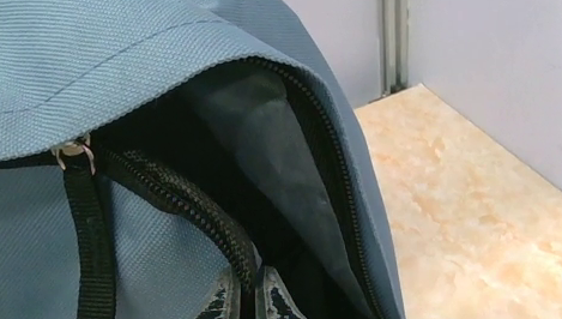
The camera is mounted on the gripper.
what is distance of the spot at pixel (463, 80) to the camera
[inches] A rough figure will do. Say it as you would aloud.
Twenty-six inches

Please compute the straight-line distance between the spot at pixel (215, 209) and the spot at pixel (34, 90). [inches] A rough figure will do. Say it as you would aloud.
Two inches

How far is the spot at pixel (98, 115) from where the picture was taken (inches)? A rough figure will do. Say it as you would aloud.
Five inches

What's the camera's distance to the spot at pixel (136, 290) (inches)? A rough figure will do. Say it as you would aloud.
Six inches

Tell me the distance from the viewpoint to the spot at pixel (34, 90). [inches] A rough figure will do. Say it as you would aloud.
Five inches

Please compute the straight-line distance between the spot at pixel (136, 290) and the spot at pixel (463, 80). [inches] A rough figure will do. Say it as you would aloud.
Twenty-four inches

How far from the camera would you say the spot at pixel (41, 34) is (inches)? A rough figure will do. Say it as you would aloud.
Six inches

